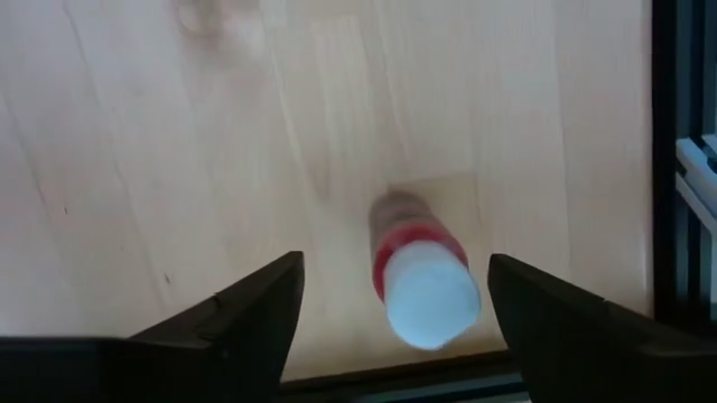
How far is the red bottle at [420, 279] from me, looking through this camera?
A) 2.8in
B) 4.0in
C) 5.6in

B)

